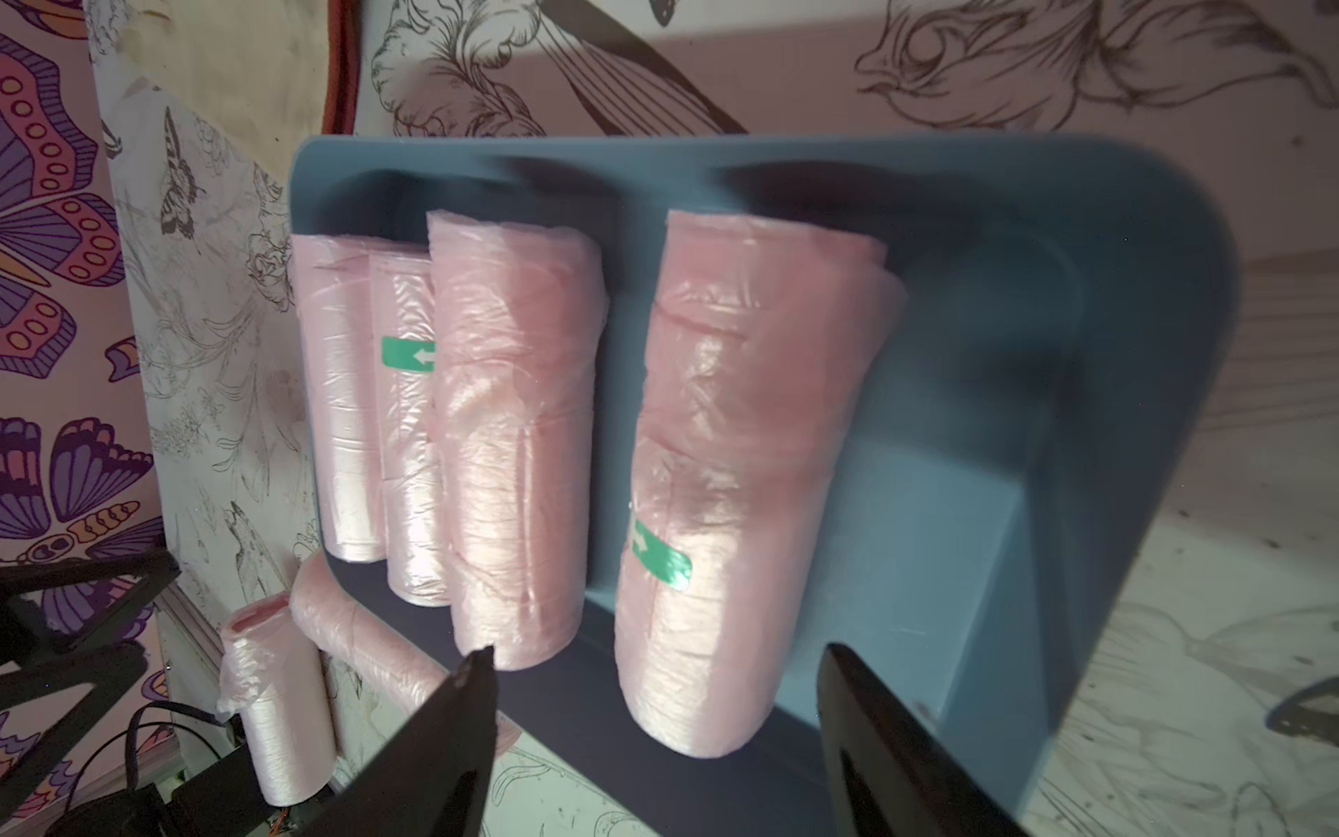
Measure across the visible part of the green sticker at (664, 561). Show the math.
Physical size ≈ 1.8 cm
Edge pixels: (631, 537), (689, 579)
Size in pixels = √((689 − 631)² + (579 − 537)²) = 72 px
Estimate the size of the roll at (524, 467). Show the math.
Physical size ≈ 13.4 cm
Edge pixels: (516, 224), (532, 665)
Size in pixels = √((532 − 516)² + (665 − 224)²) = 441 px
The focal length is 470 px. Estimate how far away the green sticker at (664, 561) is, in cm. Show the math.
Distance = focal length × physical size / size in pixels = 470 × 1.8 / 72 = 11.8 cm
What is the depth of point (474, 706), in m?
0.084
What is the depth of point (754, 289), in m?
0.094
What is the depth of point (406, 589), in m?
0.188
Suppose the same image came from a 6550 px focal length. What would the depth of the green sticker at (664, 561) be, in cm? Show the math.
Distance = focal length × physical size / size in pixels = 6550 × 1.8 / 72 = 163.8 cm
